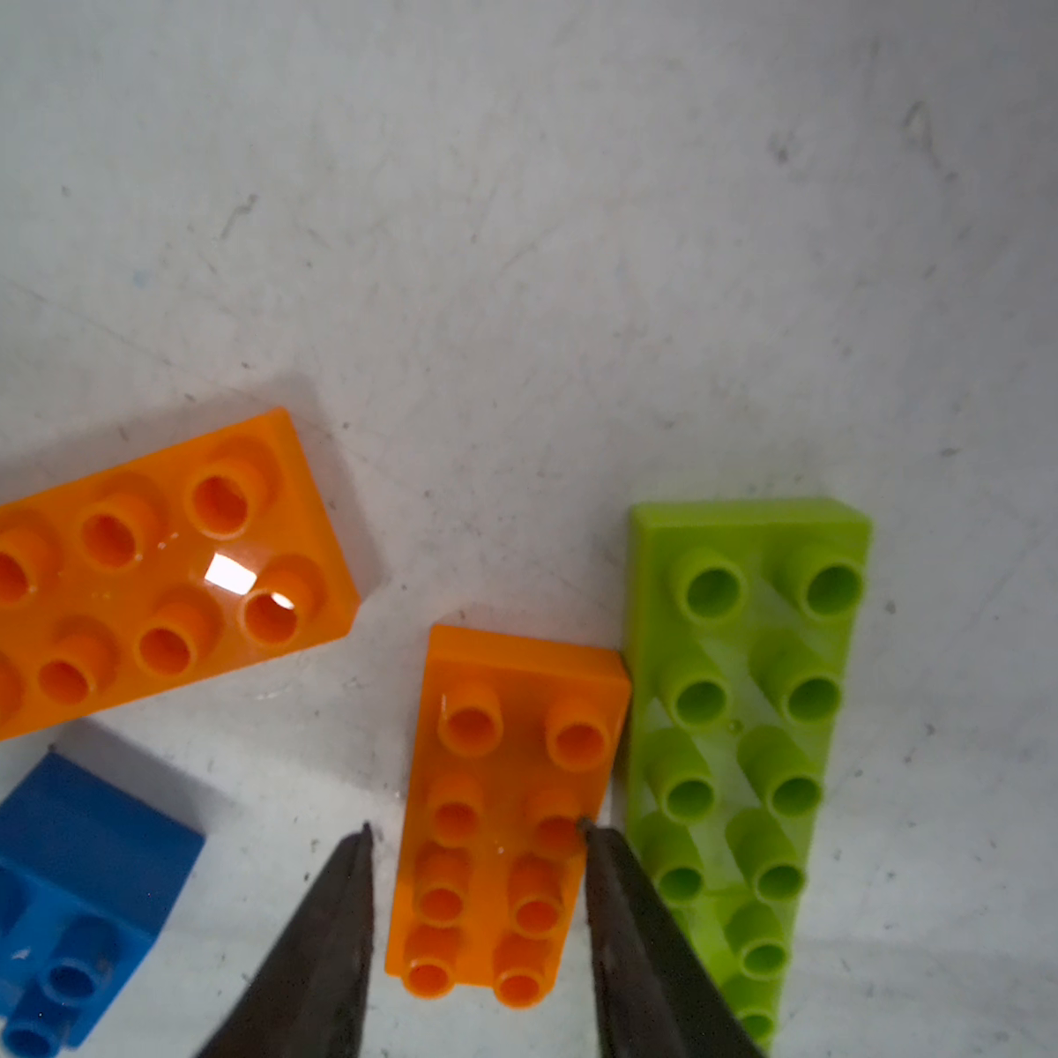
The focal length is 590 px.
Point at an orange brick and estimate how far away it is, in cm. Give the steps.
Pixel: (506, 905)
Edge pixels: (482, 986), (534, 639)
Span in pixels = √((534 - 482)² + (986 - 639)²) = 351 px
True span ≈ 6.1 cm
Depth = focal length · true span / span in pixels = 590 · 6.1 / 351 = 10.3 cm
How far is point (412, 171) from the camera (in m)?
0.08
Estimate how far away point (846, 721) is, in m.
0.10
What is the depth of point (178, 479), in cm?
8.0
